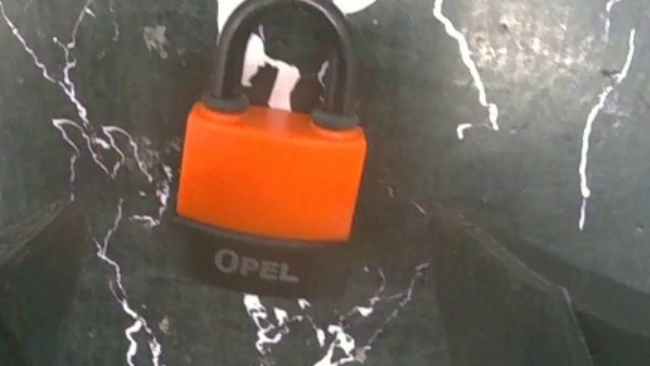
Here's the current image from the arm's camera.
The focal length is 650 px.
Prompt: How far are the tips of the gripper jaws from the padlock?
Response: 13 mm.

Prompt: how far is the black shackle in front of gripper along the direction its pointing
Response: 21 mm.

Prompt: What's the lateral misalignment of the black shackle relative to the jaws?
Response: Left by 7 mm.

